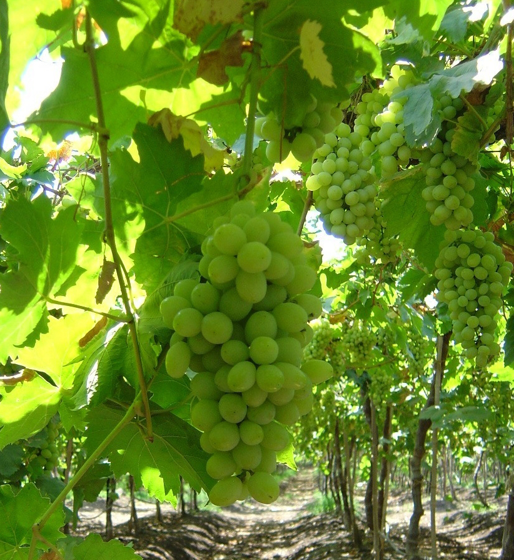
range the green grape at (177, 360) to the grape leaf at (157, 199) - 18.7 cm
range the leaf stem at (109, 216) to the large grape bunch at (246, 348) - 16.5 cm
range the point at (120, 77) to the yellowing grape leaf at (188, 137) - 8.1 cm
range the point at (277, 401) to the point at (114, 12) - 32.9 cm
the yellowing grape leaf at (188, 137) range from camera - 66.3 cm
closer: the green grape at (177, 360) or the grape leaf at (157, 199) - The green grape
